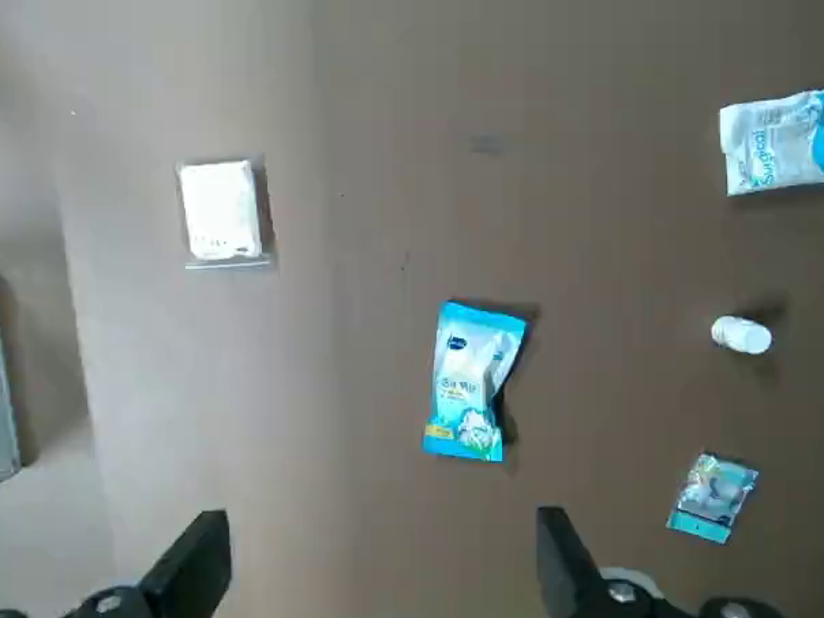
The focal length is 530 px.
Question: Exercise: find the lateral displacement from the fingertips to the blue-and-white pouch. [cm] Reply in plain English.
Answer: Close to 6.9 centimeters right.

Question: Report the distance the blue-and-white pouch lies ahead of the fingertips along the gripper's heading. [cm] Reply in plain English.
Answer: Roughly 43.1 centimeters.

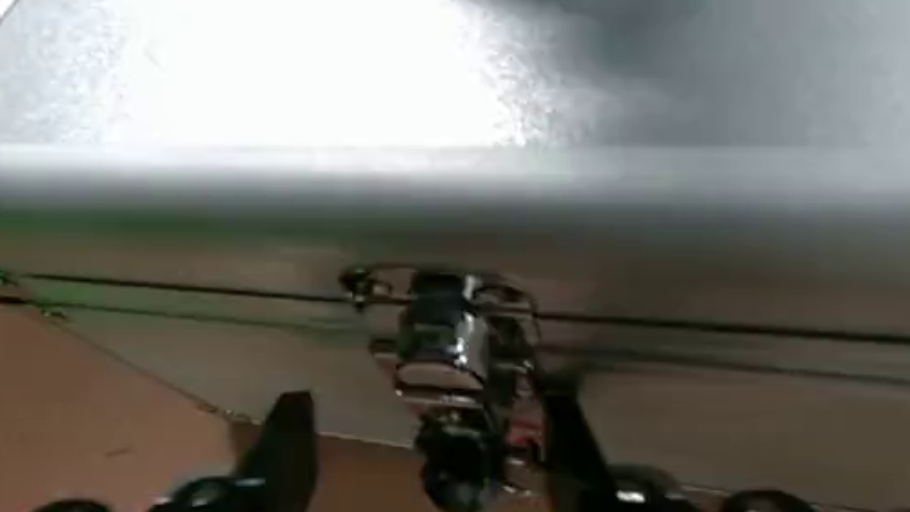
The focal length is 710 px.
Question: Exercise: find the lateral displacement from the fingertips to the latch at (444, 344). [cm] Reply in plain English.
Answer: Close to 0.4 centimeters right.

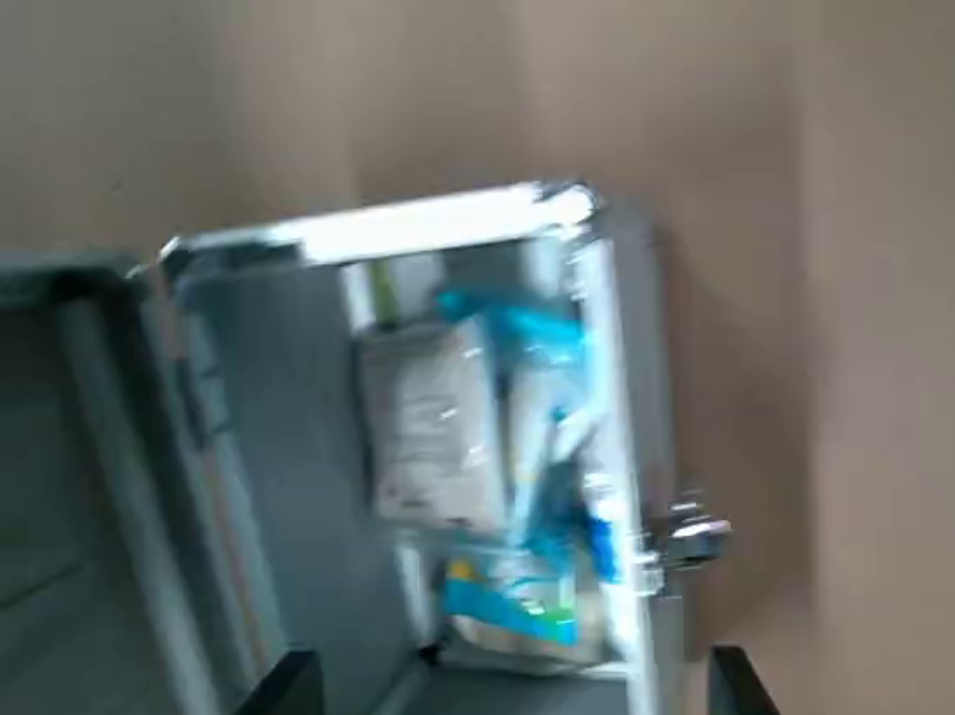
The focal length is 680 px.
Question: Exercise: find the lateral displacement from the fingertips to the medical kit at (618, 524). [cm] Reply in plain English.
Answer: Close to 2.8 centimeters right.

